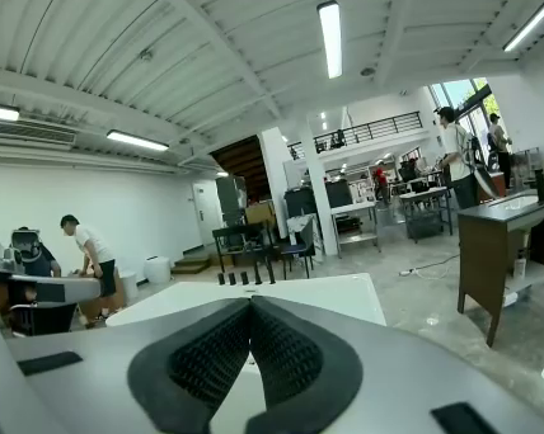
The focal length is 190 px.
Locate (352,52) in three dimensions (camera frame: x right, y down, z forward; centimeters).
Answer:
(121.9, -230.2, 210.3)

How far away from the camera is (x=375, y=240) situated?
3385 mm

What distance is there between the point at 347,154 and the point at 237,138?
2688mm

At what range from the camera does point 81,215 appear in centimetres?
238.2

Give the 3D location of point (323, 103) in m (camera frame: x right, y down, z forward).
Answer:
(1.026, -2.150, 3.278)

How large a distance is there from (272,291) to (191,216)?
465.3cm

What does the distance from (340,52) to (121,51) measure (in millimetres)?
2355

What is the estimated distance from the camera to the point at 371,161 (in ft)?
15.07

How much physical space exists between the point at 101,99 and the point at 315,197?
3.63 m

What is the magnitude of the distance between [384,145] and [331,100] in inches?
73.20

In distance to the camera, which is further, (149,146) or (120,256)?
(120,256)

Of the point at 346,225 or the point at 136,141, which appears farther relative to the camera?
the point at 346,225

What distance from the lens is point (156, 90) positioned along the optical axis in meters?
1.99

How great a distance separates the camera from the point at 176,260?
14.533ft

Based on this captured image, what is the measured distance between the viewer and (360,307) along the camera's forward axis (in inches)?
30.09

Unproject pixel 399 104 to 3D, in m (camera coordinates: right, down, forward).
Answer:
(3.193, -2.657, 3.834)

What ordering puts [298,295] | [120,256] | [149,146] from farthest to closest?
1. [120,256]
2. [149,146]
3. [298,295]

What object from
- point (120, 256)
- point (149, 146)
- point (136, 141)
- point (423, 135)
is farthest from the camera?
point (423, 135)

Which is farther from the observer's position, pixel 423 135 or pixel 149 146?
pixel 423 135

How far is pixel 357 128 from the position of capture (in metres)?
4.32

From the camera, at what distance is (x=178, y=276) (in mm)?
3790

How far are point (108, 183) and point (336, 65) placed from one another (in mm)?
4286

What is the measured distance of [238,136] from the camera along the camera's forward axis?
3.76 m
